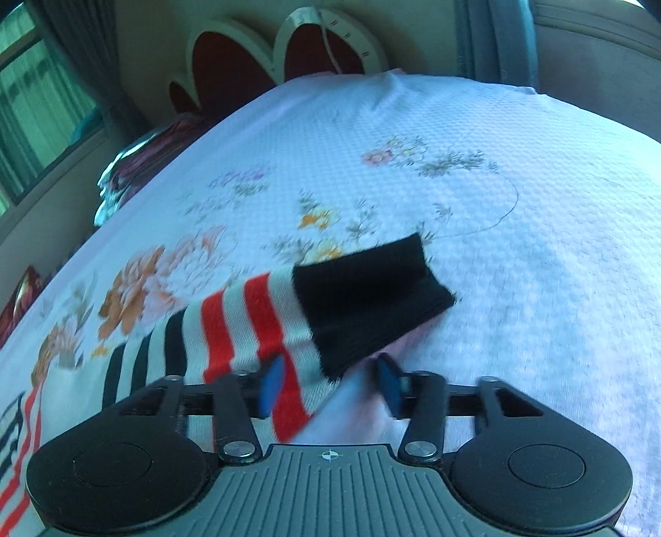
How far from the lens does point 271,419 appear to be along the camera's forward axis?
0.145 metres

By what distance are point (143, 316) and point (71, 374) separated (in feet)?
0.358

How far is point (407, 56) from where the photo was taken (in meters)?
0.574

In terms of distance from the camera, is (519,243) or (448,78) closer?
(519,243)

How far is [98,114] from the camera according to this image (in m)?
1.323

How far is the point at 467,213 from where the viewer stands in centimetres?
19.9

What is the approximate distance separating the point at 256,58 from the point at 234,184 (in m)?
0.816

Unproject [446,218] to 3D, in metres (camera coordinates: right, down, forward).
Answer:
(0.085, -0.048, 0.203)

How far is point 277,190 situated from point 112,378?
9.11 inches

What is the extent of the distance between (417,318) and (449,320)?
1.9 cm

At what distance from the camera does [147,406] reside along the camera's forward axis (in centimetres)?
7.2

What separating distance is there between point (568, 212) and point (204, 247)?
1.017ft

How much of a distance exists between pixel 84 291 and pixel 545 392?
0.477 metres

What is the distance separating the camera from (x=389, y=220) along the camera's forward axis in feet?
0.720

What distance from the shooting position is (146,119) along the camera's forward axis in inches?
53.78

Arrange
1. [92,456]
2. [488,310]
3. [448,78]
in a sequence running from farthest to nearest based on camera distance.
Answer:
[448,78]
[488,310]
[92,456]

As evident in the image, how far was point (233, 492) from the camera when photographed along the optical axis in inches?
1.73

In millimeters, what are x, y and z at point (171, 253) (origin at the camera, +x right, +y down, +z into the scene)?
(-161, -33, 288)

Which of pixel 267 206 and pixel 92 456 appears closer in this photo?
pixel 92 456

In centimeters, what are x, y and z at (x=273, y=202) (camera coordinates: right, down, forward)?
(-5.1, -7.9, 28.1)

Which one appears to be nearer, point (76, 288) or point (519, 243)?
point (519, 243)

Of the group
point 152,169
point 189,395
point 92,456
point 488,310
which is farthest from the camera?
point 152,169

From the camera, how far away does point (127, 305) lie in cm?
26.0
